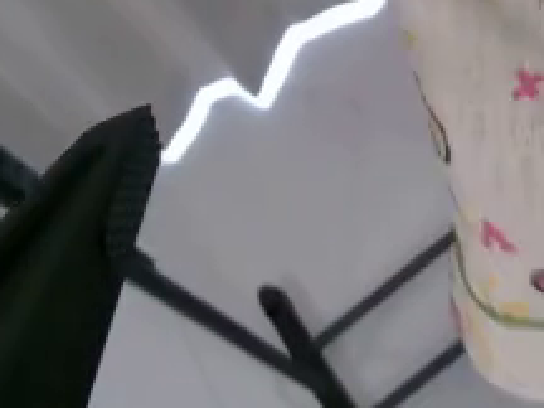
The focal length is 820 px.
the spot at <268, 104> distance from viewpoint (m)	1.41
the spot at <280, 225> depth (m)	1.32
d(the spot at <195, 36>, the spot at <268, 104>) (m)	0.18
